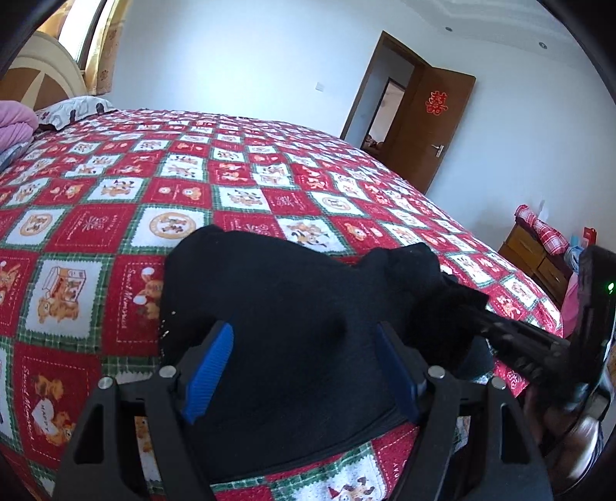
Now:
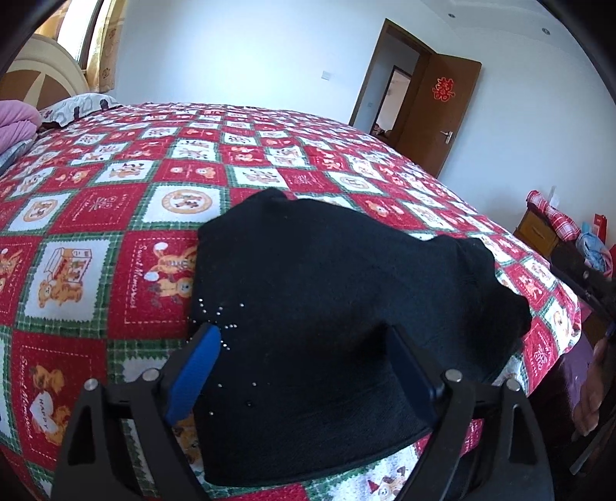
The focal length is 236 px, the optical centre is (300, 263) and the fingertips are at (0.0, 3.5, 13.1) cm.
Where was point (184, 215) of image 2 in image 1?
[169, 240]
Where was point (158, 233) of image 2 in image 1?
[146, 258]
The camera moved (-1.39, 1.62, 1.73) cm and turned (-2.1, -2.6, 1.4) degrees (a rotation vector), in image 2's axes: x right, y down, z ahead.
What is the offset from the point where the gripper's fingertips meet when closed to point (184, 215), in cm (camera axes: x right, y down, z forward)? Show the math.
Match in image 1: (169, 240)
Lens distortion: too large to triangulate
Depth by eye ≈ 19.3 cm
Right of the camera ≈ -10.6 cm
Down from the camera ≈ -4.4 cm
From the fingertips = (right, down, depth) − fingertips = (-10.6, -4.4, 19.3) − (0.0, 3.5, 13.1) = (-10.6, -7.9, 6.2) cm
Between the fingers? no
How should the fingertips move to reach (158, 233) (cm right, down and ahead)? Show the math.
Match in image 1: (146, 258)
Lens distortion: too large to triangulate
Depth by eye ≈ 16.7 cm
Right of the camera ≈ -11.6 cm
Down from the camera ≈ -2.4 cm
From the fingertips = (right, down, depth) − fingertips = (-11.6, -2.4, 16.7) − (0.0, 3.5, 13.1) = (-11.6, -5.9, 3.6) cm
Between the fingers? no
